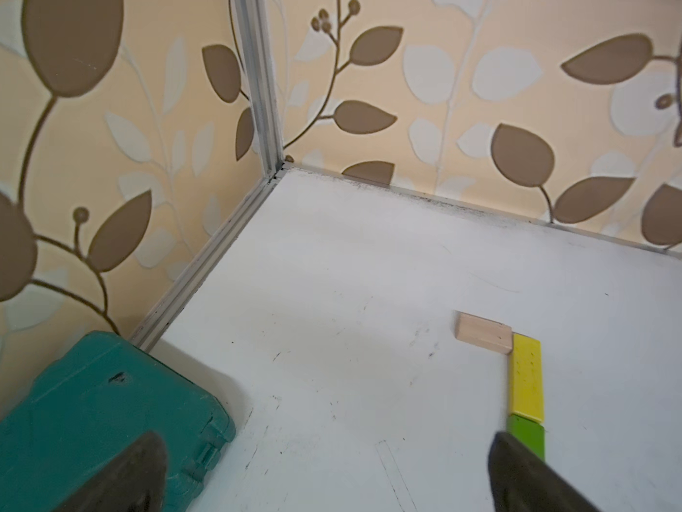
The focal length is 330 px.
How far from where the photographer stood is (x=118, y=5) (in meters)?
0.319

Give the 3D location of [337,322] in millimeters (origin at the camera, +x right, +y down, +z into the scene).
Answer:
(-5, 79, 406)

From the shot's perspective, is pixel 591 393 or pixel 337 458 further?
pixel 591 393

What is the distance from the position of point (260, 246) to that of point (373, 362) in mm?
236

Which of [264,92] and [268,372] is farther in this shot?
[264,92]

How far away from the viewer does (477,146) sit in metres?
0.516

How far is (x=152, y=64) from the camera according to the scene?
14.60 inches

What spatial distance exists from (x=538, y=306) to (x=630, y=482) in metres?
0.182

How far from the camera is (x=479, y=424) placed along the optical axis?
33.2 centimetres

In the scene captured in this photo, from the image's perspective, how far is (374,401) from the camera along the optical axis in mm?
344

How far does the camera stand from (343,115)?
22.15 inches

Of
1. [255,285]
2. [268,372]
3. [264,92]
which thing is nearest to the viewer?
[268,372]

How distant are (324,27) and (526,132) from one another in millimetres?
325

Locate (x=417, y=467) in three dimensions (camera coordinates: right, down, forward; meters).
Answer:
(0.071, 0.188, 0.306)

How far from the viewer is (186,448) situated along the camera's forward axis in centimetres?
26.1

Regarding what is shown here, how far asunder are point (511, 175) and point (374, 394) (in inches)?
15.10

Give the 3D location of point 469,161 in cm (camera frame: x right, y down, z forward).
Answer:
(20.3, -14.1, 53.4)

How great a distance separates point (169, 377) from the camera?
298 mm

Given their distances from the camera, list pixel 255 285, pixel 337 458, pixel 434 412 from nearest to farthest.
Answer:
1. pixel 337 458
2. pixel 434 412
3. pixel 255 285

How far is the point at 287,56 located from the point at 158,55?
0.219 metres

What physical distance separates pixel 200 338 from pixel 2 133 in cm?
25.2

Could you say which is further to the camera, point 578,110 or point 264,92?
point 264,92

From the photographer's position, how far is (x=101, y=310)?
0.380m
